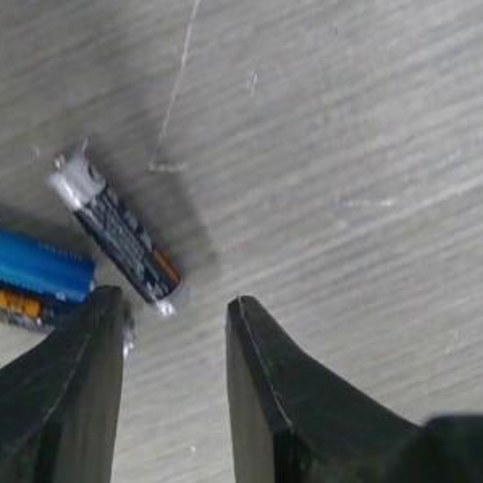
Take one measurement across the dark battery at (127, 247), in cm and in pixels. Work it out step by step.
Physical size ≈ 4.3 cm
Opposite edges: (62, 156), (173, 311)
Size in the image = √((173 - 62)² + (311 - 156)²) = 191 px
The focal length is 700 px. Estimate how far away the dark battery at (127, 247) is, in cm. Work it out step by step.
Depth = focal length · physical size / size in the image = 700 · 4.3 / 191 = 15.8 cm
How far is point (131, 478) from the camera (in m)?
0.189
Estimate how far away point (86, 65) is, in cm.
14.6
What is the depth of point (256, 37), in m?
0.145
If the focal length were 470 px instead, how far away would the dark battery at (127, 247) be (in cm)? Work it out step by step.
Depth = focal length · physical size / size in the image = 470 · 4.3 / 191 = 10.6 cm
